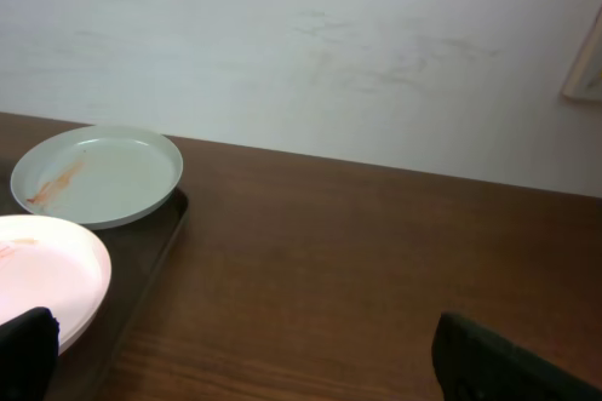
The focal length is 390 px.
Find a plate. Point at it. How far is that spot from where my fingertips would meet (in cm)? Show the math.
Where the fingertips would meet: at (242, 329), depth ≈ 9.5 cm
Plate: at (97, 175), depth ≈ 50.0 cm
Ahead = object depth − fingertip depth = 50.0 − 9.5 = 40.5 cm
Right of the fingertips ≈ -18.6 cm
Down from the fingertips ≈ -4.8 cm
Straight-line distance = √(ahead² + right² + down²) = √(40.5² + (-18.6)² + (-4.8)²) = 44.8 cm
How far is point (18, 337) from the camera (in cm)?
8.0
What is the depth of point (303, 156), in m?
0.627
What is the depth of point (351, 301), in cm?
35.2
